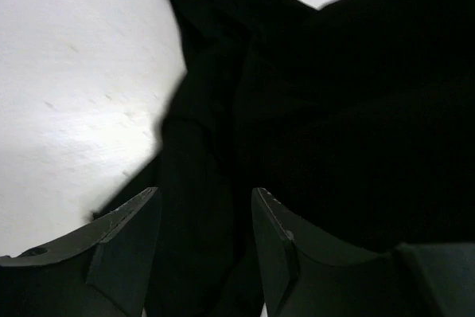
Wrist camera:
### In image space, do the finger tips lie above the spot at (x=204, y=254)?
Yes

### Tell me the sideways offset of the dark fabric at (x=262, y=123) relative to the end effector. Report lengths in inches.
Right by 2.0in

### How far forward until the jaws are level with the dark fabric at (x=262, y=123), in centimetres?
13.2cm

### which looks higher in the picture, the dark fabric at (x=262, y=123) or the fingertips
The dark fabric at (x=262, y=123)

